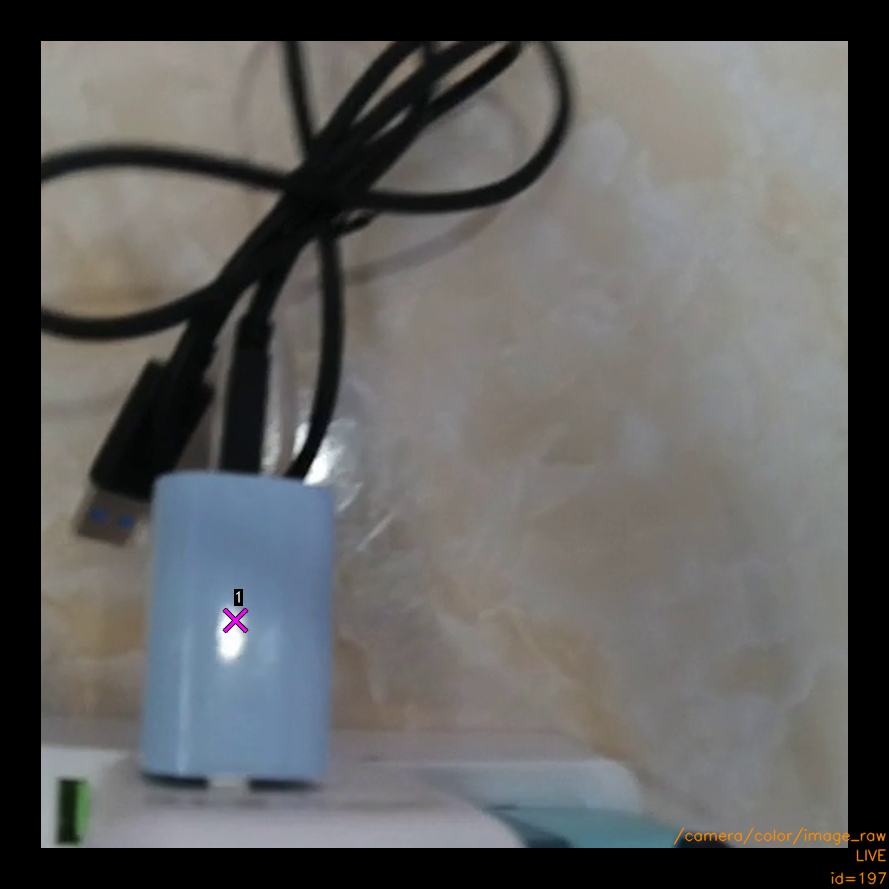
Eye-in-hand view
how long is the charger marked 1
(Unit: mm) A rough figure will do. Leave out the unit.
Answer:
42
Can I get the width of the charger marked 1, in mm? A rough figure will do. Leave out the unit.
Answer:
26
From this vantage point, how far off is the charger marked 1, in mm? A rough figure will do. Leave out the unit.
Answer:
116
